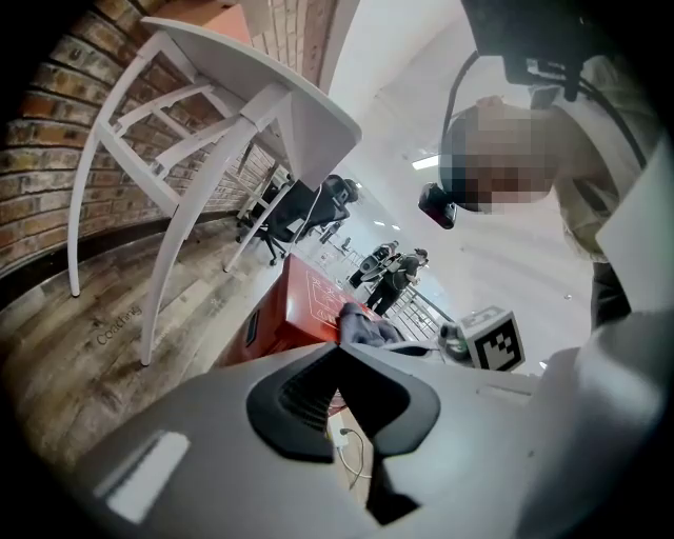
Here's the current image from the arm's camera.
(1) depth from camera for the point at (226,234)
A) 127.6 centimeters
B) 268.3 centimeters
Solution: A) 127.6 centimeters
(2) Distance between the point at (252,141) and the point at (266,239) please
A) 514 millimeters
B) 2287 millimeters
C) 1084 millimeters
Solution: C) 1084 millimeters
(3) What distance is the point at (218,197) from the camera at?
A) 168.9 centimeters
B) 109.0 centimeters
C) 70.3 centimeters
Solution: B) 109.0 centimeters
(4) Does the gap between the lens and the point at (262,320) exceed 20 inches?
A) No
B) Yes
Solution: A) No
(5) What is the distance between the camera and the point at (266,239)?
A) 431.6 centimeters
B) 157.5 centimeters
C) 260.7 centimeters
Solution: B) 157.5 centimeters
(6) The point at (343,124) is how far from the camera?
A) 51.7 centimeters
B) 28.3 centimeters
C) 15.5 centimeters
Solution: C) 15.5 centimeters
